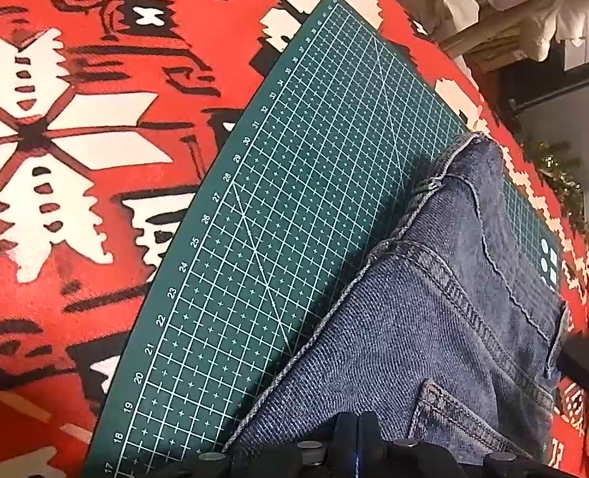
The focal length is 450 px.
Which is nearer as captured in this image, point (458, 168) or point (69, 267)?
point (69, 267)

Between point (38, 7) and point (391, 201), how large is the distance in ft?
0.634

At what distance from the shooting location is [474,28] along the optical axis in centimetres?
89.8

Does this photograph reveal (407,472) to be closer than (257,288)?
Yes

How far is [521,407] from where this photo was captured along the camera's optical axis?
0.724 feet

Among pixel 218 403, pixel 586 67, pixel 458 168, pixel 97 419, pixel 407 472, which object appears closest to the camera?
pixel 407 472

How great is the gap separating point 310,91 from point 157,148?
0.087m

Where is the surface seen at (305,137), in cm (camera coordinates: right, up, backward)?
(0.4, 4.7, -20.3)

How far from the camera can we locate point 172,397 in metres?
0.136

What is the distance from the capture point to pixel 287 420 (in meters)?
0.137

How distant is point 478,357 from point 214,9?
8.36 inches

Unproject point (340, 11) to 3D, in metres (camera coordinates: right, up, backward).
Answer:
(0.023, 0.141, -0.248)

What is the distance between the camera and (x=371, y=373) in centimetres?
16.1

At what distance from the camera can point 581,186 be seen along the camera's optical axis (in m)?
1.664

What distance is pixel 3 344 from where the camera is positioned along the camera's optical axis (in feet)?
0.365

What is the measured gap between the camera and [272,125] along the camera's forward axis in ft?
0.633

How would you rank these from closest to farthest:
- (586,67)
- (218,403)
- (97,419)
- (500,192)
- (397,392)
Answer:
(97,419), (218,403), (397,392), (500,192), (586,67)

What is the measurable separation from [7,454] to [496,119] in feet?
1.289

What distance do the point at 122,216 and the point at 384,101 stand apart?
16.7 cm

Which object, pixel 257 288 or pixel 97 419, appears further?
pixel 257 288

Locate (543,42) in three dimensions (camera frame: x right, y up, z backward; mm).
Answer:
(509, 454, -797)

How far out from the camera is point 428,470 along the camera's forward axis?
82 mm

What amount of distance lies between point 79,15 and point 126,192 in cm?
8.2
